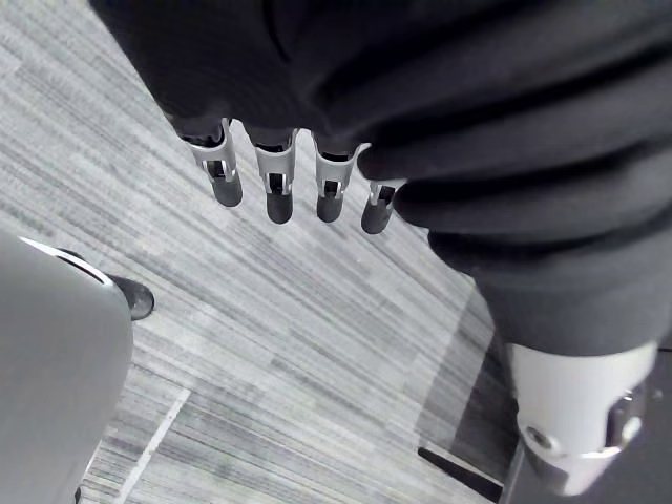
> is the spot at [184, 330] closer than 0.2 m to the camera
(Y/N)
N
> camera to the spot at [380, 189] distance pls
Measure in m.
~0.152 m
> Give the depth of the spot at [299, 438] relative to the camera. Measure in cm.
~65.3 cm
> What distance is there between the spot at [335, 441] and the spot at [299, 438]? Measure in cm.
~8.5 cm
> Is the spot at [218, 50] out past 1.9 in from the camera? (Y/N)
Y
